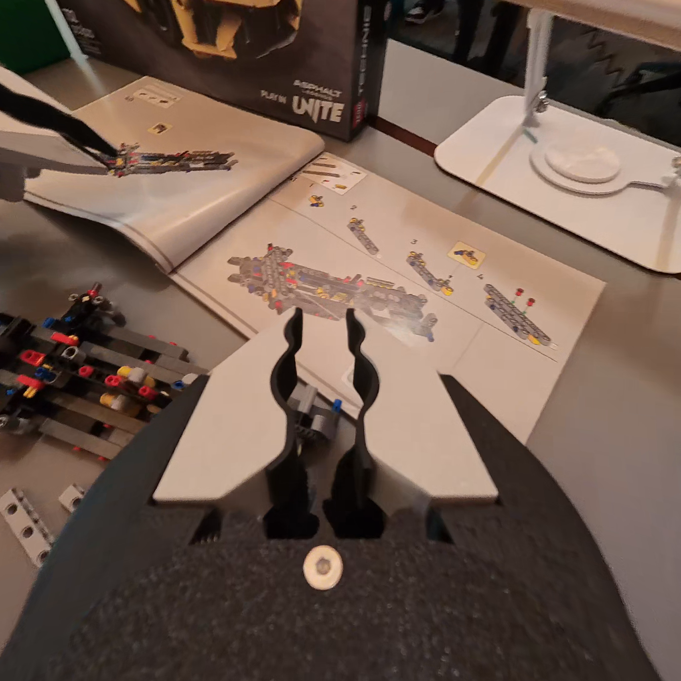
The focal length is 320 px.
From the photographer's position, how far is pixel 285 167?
0.282 metres

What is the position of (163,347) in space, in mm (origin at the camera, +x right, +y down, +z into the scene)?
(-113, 5, 200)

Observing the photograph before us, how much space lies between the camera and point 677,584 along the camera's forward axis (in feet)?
0.520

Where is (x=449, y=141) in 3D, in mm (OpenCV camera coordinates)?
(106, -196, 326)

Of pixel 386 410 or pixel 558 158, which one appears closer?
pixel 386 410

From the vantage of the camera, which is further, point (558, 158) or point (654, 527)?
point (558, 158)

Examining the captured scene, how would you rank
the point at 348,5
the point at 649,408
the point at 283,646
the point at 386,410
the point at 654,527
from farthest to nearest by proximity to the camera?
the point at 348,5 → the point at 649,408 → the point at 654,527 → the point at 386,410 → the point at 283,646

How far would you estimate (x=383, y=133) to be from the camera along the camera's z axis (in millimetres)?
336

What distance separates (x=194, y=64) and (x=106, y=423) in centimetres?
37.3

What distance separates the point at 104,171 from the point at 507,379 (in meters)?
0.282

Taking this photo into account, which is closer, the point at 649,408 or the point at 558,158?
the point at 649,408

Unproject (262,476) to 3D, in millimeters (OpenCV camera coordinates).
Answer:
(-17, 28, 66)

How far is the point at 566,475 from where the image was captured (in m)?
0.180

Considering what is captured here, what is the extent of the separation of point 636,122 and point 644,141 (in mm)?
1805

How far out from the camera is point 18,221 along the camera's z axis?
0.863 ft

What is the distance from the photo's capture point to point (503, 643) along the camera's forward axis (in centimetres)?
4.2

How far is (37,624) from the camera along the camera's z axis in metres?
0.045

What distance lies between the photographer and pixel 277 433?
76mm

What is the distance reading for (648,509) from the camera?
17.4cm

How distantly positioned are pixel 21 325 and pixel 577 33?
119.00 inches

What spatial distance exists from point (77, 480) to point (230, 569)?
7.15 inches

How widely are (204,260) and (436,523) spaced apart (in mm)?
239

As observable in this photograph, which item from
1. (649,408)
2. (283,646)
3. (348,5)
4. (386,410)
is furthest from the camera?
(348,5)
